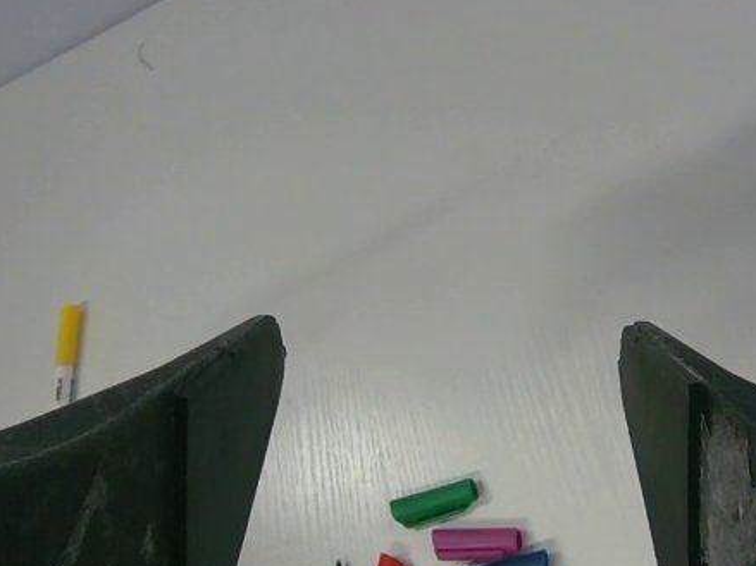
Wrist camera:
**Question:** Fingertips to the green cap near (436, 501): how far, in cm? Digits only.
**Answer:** 19.3

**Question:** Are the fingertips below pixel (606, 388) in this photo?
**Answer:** no

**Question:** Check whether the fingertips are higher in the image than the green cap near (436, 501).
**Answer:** yes

